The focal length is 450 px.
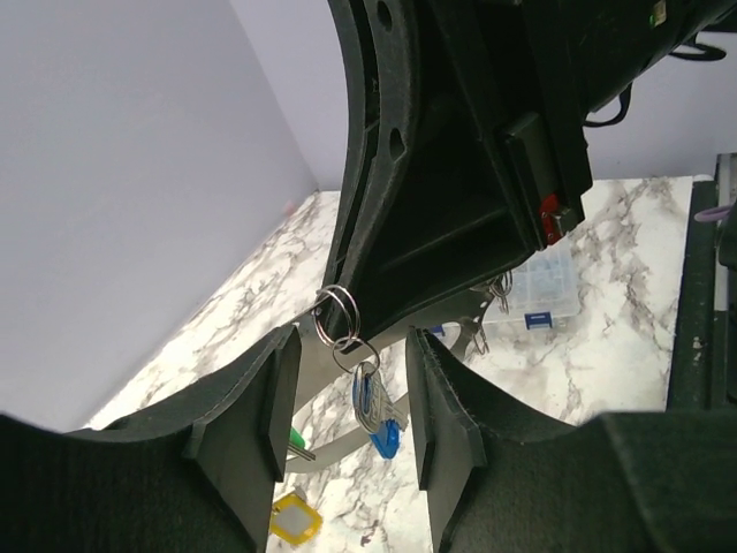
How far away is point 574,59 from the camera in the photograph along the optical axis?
13.1 centimetres

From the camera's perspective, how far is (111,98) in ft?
2.180

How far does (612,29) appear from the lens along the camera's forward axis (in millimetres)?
131

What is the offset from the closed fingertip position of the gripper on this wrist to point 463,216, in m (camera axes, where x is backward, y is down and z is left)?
(-0.003, -0.041, -0.038)

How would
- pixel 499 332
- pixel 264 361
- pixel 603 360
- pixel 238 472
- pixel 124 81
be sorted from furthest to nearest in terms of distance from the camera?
pixel 124 81, pixel 499 332, pixel 603 360, pixel 264 361, pixel 238 472

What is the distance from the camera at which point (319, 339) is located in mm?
171

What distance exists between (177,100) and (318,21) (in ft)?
0.901

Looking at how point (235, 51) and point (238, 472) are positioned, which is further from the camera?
point (235, 51)

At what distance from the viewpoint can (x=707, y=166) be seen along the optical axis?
24.79 inches

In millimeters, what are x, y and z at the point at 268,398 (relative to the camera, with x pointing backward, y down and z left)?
(-110, 28, 25)

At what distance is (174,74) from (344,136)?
0.325 metres

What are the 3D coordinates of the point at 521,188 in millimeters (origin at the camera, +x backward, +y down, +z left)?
(-142, -30, -47)

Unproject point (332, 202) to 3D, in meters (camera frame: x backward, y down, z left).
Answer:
(-0.952, -0.168, 0.085)

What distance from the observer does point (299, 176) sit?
3.290 ft

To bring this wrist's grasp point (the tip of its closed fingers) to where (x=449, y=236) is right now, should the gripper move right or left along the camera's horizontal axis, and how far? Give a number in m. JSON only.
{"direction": "right", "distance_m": 0.033}

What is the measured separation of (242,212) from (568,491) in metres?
0.901

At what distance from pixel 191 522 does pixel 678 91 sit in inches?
28.89

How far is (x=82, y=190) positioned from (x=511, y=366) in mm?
632

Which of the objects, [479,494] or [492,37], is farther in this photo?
[492,37]

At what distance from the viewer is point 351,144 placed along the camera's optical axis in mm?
159

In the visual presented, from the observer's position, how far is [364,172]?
15.5cm

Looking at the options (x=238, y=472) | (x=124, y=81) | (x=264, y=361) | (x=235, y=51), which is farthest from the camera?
(x=235, y=51)

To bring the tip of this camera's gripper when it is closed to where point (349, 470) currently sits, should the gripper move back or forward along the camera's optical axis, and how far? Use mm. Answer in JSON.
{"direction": "forward", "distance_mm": 309}

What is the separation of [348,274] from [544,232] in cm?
6.9

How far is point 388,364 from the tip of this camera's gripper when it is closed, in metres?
0.408

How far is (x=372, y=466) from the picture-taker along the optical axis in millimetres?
453

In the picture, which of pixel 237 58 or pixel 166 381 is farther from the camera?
pixel 237 58
